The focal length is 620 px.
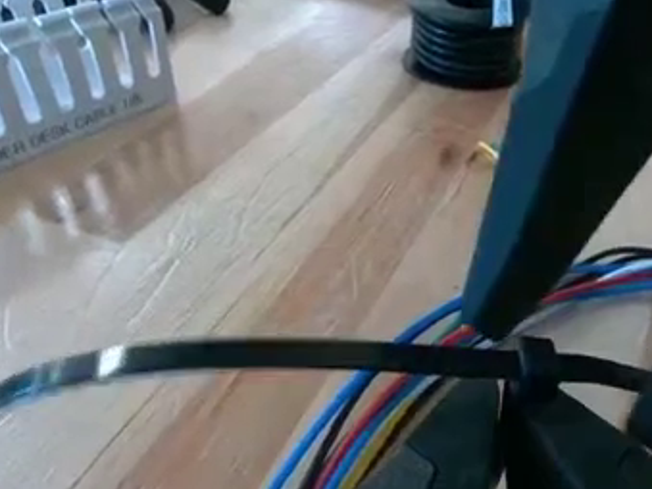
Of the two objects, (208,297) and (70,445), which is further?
(208,297)

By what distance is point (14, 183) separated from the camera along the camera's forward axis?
25.4cm

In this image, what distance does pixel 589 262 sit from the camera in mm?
203

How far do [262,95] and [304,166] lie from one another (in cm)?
6.7

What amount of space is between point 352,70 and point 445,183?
114 millimetres

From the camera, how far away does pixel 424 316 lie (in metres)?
0.189

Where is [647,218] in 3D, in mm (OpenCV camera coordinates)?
(123, -11, 224)

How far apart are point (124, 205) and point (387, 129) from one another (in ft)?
0.372

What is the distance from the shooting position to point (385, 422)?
157mm

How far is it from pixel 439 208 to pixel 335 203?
3.9cm

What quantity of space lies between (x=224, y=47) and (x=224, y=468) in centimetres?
25.9

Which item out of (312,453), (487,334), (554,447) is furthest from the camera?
(312,453)

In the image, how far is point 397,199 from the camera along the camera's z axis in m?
0.240

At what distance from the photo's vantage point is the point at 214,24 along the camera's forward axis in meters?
0.383

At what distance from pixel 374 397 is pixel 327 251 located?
6.5 centimetres

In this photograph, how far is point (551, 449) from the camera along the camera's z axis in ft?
0.226

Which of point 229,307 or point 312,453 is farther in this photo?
point 229,307

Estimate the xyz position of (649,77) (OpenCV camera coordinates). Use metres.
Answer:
(0.061, -0.032, 0.111)

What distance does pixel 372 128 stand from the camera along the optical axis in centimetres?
28.4

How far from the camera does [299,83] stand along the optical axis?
0.320m

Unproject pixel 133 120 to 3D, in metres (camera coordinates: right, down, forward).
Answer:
(-0.081, -0.053, 0.290)

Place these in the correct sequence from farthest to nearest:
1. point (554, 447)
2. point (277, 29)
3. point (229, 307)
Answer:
point (277, 29) → point (229, 307) → point (554, 447)

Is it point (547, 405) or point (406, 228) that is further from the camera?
point (406, 228)
